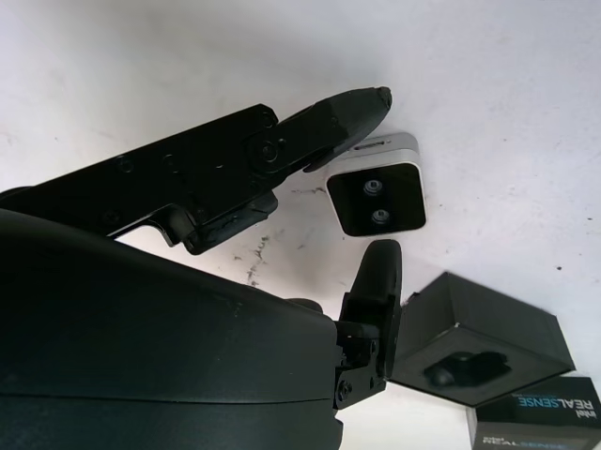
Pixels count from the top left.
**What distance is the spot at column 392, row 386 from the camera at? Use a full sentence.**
The distance from the camera to the spot at column 392, row 386 comes out to 36.7cm.

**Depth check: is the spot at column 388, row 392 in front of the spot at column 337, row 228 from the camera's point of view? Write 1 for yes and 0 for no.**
0

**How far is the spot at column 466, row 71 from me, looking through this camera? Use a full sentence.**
The spot at column 466, row 71 lies at roughly 14.3cm from the camera.

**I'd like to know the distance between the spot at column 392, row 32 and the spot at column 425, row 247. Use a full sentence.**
Measured in 3D, the distance from the spot at column 392, row 32 to the spot at column 425, row 247 is 12.1cm.

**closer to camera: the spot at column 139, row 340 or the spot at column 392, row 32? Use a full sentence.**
Checking the spot at column 139, row 340 against the spot at column 392, row 32, the one with less depth is the spot at column 139, row 340.

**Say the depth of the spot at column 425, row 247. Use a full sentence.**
Seen from the camera, the spot at column 425, row 247 lies at a depth of 21.5cm.

